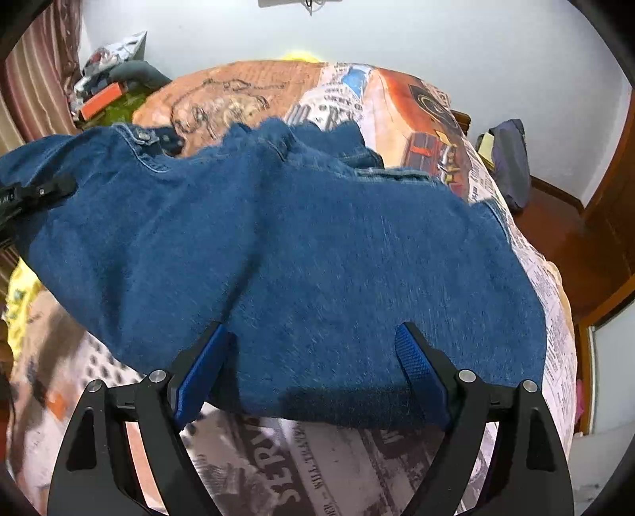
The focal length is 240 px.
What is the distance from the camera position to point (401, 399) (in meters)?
0.10

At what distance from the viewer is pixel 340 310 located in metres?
0.12

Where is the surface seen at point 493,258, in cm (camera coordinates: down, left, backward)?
(-0.3, -12.8, -13.6)

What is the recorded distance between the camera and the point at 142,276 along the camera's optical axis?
0.429 ft

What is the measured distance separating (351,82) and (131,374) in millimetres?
519

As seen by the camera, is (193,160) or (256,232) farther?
(193,160)

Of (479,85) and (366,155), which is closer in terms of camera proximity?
(366,155)

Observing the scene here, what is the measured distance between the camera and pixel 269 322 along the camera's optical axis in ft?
0.39

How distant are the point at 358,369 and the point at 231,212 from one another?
0.12 metres

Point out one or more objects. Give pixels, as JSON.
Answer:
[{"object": "dark bag", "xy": [511, 158]}, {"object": "newspaper-print cover", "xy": [318, 477]}]

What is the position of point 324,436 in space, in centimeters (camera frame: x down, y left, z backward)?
(9.3, -0.8, -10.7)

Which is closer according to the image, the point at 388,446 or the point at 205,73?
the point at 388,446

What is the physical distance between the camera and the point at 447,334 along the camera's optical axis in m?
0.11

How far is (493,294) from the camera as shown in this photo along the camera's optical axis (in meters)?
0.12

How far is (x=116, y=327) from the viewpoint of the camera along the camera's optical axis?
112 mm

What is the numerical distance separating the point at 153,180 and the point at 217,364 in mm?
182

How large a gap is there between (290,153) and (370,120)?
0.759 feet

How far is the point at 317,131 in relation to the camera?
0.904 feet
